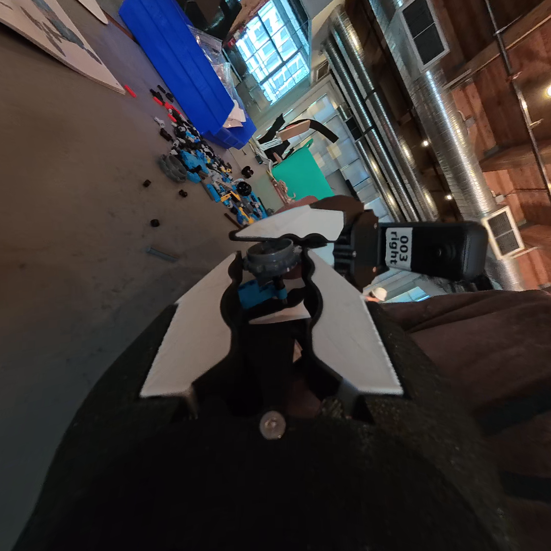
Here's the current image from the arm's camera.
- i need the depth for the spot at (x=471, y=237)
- 16.0 centimetres
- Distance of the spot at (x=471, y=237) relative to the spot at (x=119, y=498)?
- 21.2 centimetres
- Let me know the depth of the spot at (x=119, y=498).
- 4.1 centimetres
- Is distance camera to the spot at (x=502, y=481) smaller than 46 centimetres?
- Yes
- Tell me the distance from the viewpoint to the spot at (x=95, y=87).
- 26.1 centimetres
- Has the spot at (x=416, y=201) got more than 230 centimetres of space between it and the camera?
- Yes
